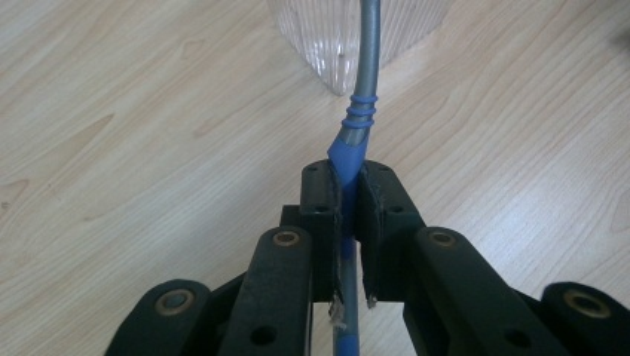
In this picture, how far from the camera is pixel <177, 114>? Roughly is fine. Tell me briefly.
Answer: In camera coordinates, pixel <177, 114> has a depth of 9 inches.
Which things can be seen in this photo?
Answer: Black gripper, blue-and-grey slender object, clear ridged item, wood-grain surface
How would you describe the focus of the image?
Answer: Slightly soft
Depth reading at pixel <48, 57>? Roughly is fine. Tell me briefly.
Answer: From where the picture was taken, pixel <48, 57> is about 9 inches away.
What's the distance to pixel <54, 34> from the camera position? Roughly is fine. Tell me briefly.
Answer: The range from the camera to pixel <54, 34> is 10 inches.
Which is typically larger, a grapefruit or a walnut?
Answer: A grapefruit
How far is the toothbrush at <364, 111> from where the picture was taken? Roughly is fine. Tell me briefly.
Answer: The toothbrush at <364, 111> appears at a camera distance of 4 inches.
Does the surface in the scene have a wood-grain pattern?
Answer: Yes, the surface has a visible wood-grain pattern.
